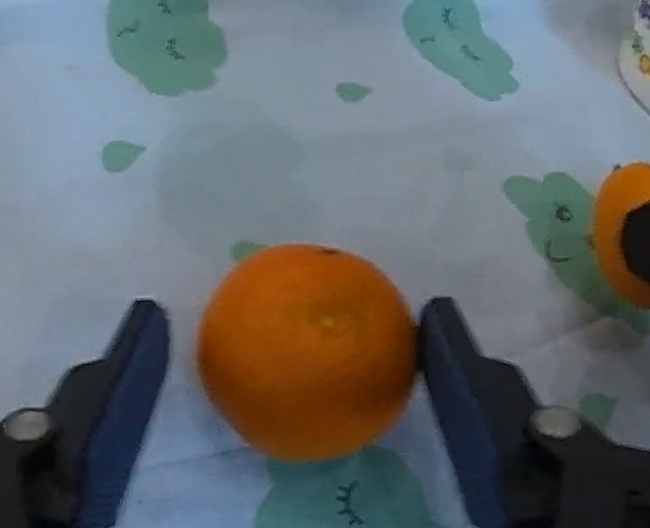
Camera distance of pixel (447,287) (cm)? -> 16 centimetres.
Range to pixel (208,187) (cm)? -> 17 centimetres.
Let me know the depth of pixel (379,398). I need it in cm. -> 11 centimetres.
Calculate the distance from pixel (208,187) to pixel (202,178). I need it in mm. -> 4 millimetres.
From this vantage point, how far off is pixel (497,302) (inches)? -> 6 inches.
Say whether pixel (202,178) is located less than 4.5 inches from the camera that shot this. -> No.
